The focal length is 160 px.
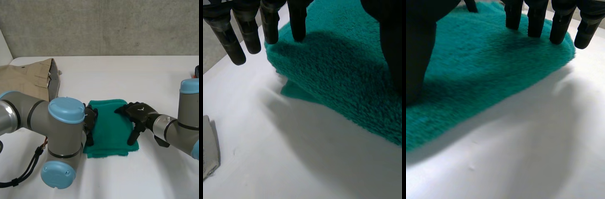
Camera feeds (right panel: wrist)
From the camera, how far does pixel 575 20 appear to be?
60.4cm

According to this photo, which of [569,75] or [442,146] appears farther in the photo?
[569,75]

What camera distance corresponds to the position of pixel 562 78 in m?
0.197

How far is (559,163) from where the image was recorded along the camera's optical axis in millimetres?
108

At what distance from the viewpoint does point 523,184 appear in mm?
94

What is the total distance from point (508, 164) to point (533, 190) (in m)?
0.020

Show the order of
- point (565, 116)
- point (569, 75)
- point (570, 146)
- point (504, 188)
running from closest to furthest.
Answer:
point (504, 188)
point (570, 146)
point (565, 116)
point (569, 75)

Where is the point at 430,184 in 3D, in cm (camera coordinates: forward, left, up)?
(8.8, 4.0, -4.6)

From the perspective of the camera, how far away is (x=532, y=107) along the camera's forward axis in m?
0.147

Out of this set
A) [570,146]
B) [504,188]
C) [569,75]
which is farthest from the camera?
[569,75]

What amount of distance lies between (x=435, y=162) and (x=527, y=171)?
2.20 inches

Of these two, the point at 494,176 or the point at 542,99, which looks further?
the point at 542,99

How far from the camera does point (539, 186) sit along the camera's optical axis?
3.72 inches

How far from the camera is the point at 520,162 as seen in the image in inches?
4.13

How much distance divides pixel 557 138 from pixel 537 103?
0.040m

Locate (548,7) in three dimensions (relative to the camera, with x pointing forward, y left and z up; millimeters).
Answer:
(678, -182, 388)

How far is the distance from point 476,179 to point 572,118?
0.316ft

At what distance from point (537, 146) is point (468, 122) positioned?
0.054 m

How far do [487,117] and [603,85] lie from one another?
0.516 ft

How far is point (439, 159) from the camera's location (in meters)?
0.099

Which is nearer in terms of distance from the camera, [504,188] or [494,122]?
[504,188]

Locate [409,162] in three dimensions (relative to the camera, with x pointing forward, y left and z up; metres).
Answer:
(0.096, 0.056, -0.037)

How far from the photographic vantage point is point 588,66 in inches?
9.45
